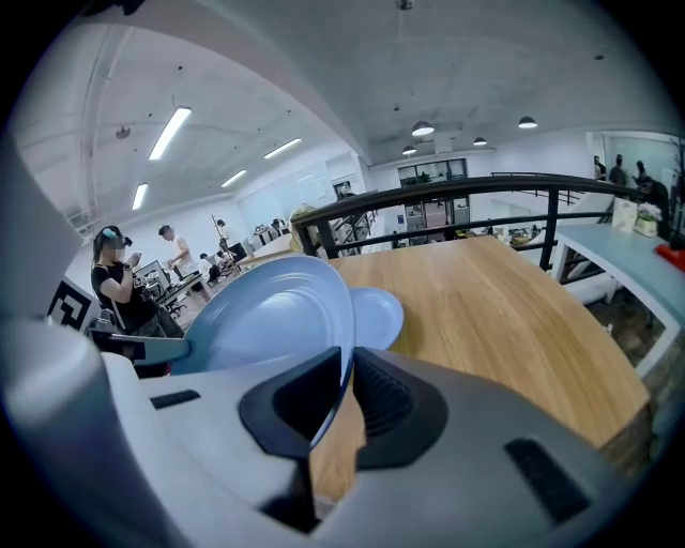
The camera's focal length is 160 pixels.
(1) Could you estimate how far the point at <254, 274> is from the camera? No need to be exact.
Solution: 21 cm.
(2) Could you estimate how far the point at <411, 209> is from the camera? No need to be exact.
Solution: 633 cm.
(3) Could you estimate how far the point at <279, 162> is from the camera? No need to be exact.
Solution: 447 cm.
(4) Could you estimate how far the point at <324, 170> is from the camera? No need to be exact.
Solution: 456 cm.
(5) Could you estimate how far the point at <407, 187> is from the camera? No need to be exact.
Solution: 68 cm.
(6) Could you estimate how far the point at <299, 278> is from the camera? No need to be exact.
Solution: 19 cm.
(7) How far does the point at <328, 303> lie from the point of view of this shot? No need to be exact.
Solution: 16 cm.
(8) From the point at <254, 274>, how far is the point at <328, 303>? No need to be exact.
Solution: 13 cm.
